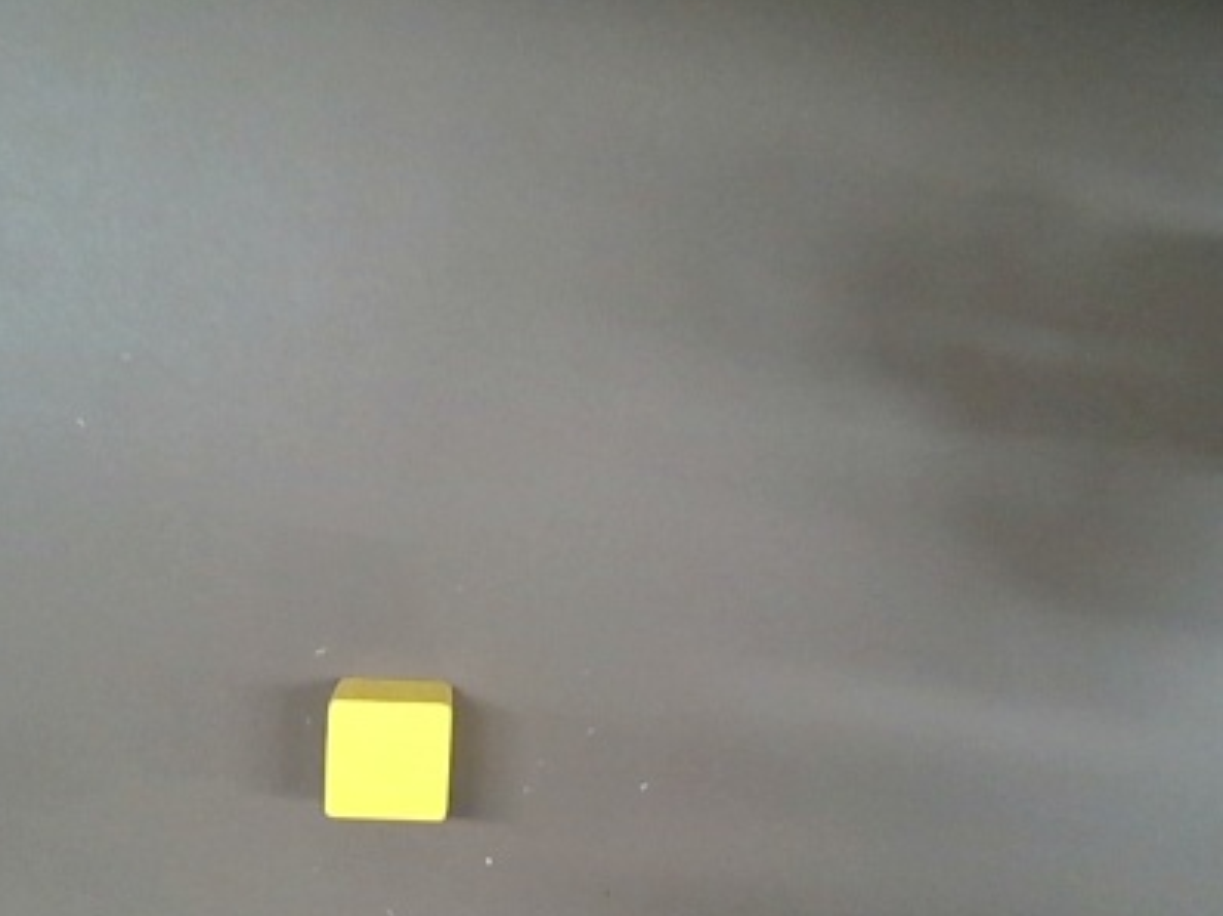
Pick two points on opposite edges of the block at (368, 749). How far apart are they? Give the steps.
Real span ≈ 5.0 cm
Edge pixels: (325, 747), (449, 753)
Span in pixels = √((449 − 325)² + (753 − 747)²) = 124 px
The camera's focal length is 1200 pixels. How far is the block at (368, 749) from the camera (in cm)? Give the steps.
Distance = focal length × real span / span in pixels = 1200 × 5.0 / 124 = 48.4 cm
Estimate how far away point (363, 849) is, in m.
0.541
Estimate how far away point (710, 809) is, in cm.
53.9
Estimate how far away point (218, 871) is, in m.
0.542
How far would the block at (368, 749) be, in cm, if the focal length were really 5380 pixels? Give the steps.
Distance = focal length × real span / span in pixels = 5380 × 5.0 / 124 = 216.9 cm
